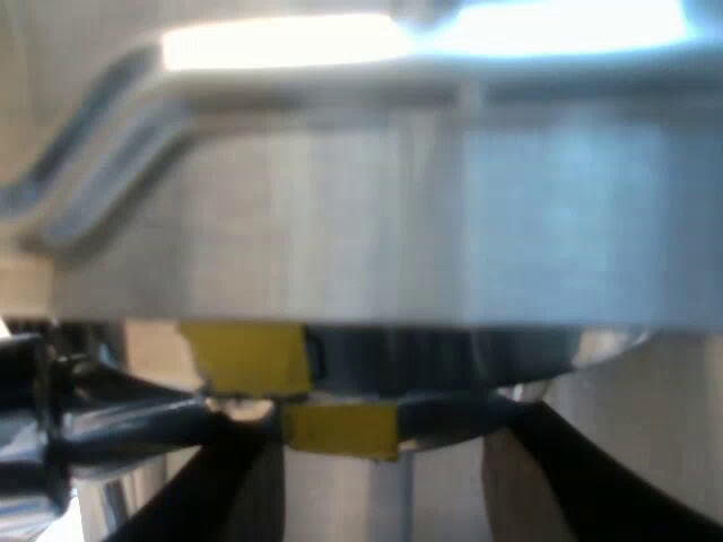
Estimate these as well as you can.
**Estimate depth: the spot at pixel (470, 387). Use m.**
0.081

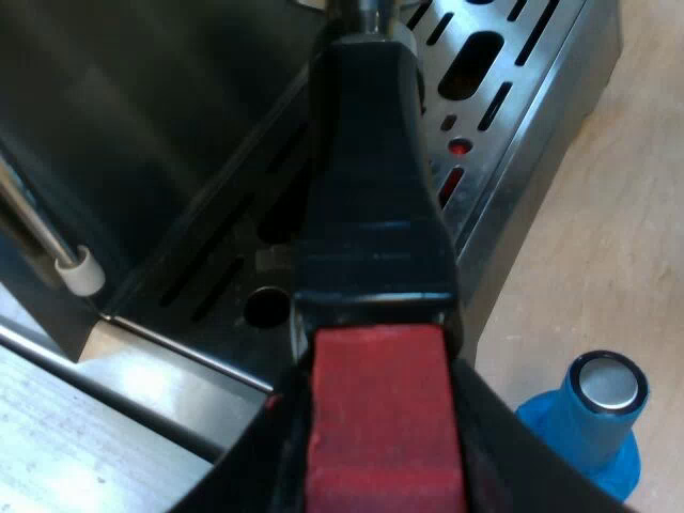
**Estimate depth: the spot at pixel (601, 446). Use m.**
0.219

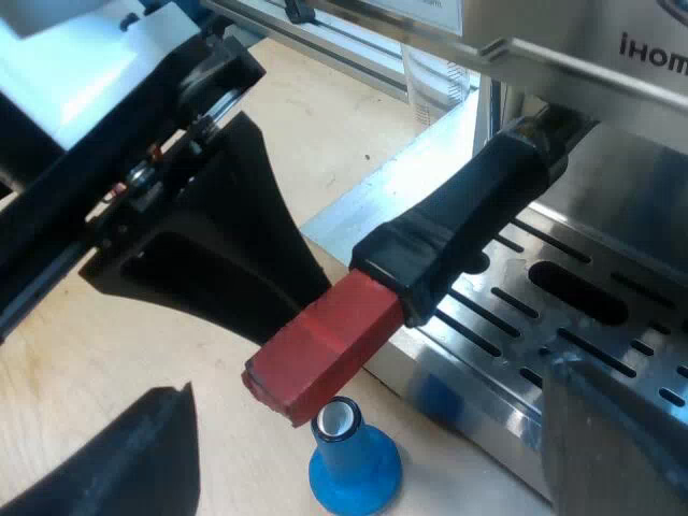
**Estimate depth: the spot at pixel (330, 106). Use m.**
0.589

